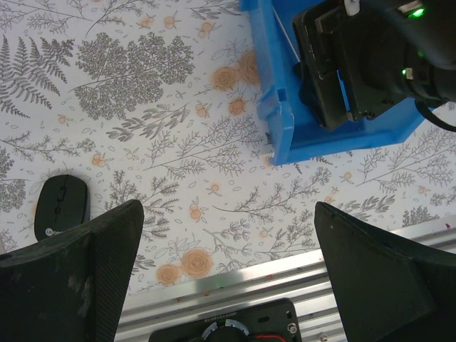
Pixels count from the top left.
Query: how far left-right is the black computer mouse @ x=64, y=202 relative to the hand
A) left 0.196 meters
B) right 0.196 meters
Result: A
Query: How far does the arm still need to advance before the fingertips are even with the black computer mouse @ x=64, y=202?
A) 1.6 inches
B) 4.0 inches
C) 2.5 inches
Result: B
